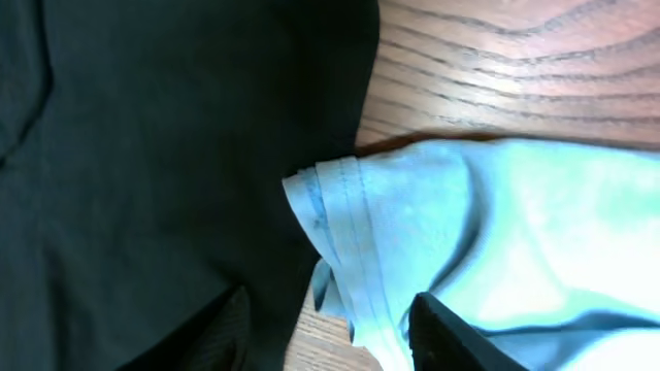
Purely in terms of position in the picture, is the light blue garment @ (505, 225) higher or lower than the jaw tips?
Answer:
higher
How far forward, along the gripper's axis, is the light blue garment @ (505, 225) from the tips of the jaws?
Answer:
roughly 0.046 m
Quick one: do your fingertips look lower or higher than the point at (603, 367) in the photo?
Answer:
higher
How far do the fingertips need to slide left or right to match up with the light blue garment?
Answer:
right by 0.073 m
